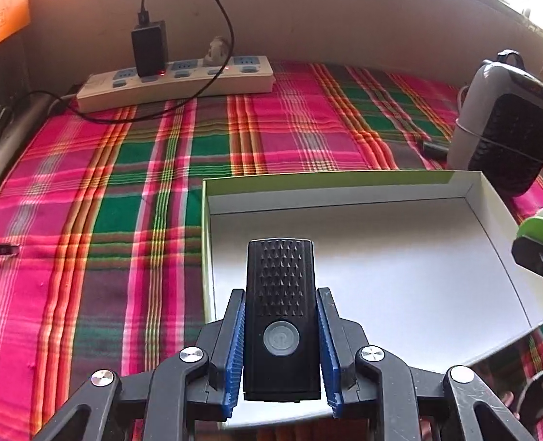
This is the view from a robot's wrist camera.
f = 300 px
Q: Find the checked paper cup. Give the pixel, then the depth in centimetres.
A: I can't spot any checked paper cup.
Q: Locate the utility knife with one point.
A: The camera can't see the utility knife from here.
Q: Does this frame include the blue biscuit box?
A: No
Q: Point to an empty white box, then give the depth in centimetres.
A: [377, 275], 19.1 cm
